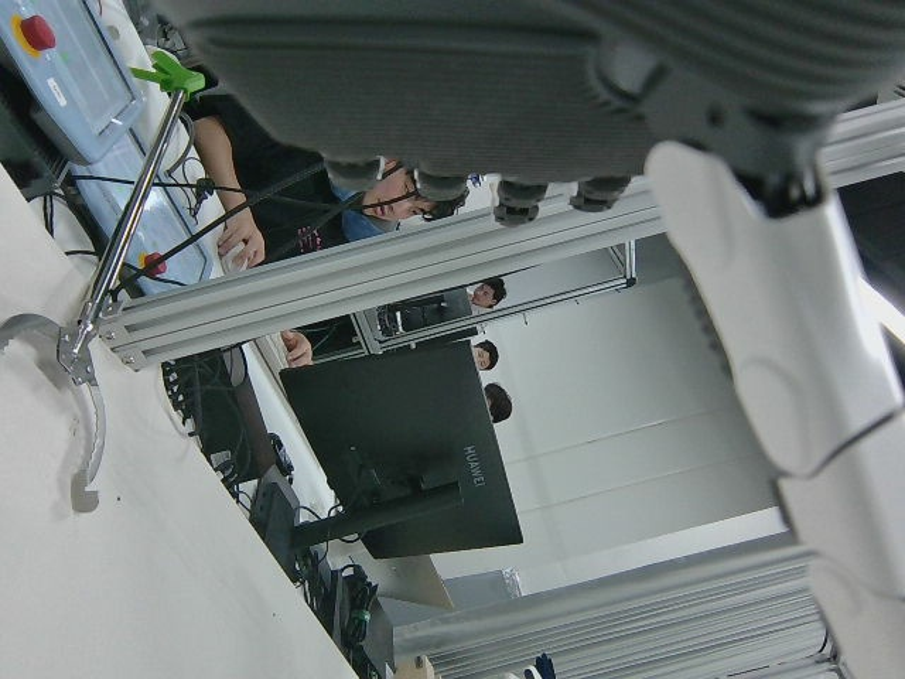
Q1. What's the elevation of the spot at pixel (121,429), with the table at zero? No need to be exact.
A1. Its height is 0mm.

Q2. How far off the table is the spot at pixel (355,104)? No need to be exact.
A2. It's 330mm up.

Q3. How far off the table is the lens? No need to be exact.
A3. The camera is at 337mm.

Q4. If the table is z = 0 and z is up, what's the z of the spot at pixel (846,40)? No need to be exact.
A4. It's 376mm up.

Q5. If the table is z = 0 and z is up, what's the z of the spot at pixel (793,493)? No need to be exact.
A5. Its height is 373mm.

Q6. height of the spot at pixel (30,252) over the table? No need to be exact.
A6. It's 0mm up.

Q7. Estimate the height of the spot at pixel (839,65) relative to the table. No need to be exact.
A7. It's 376mm up.

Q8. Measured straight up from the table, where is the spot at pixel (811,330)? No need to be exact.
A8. It's 375mm up.

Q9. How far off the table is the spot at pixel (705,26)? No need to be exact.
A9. Its height is 364mm.

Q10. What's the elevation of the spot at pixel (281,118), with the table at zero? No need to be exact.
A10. Its height is 320mm.

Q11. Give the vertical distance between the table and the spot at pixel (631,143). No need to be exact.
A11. It's 365mm up.

